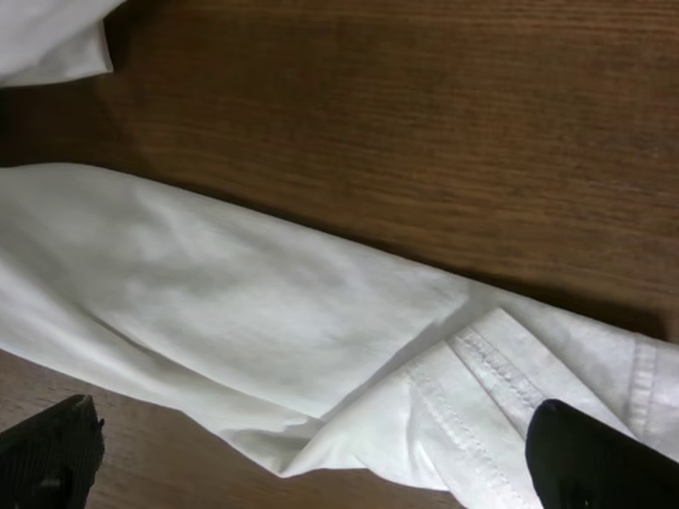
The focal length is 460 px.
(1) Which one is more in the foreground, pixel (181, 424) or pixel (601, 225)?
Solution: pixel (601, 225)
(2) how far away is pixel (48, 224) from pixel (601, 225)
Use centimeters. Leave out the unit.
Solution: 23.8
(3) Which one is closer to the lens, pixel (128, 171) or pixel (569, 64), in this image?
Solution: pixel (569, 64)
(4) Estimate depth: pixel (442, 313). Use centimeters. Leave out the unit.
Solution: 18.8
